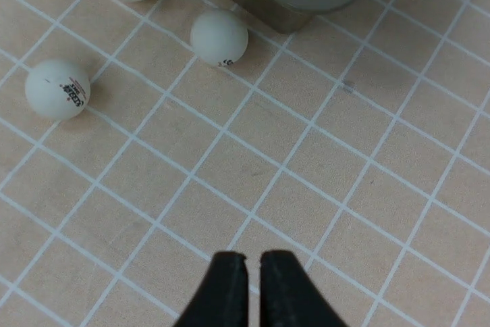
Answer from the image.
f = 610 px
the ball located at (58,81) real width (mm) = 39
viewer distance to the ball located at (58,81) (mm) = 381
